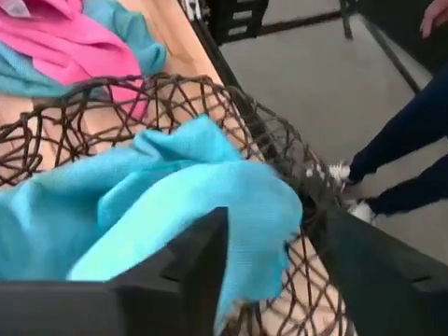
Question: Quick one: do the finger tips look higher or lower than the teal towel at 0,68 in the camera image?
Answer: lower

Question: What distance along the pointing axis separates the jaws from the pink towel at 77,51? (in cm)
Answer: 26.4

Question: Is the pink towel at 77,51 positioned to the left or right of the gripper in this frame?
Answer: left

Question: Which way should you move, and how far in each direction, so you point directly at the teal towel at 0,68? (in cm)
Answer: 28.5 left; 4.9 up

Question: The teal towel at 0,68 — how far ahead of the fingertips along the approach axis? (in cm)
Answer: 24.3

